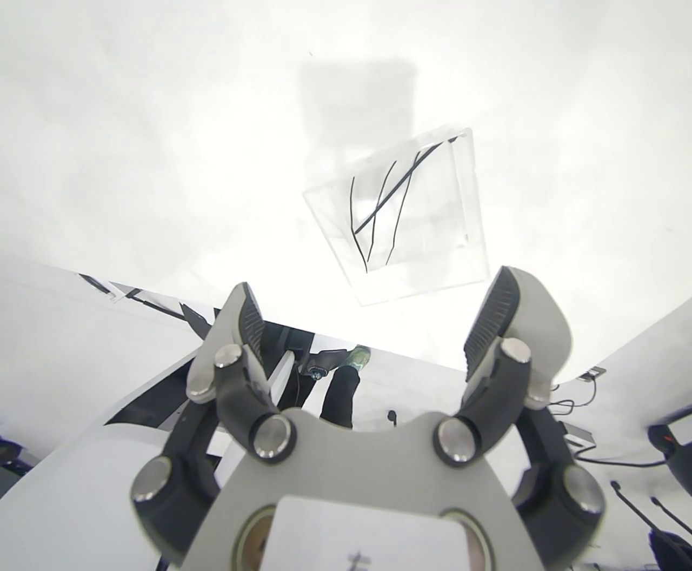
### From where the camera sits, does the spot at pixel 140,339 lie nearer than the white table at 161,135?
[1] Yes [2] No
2

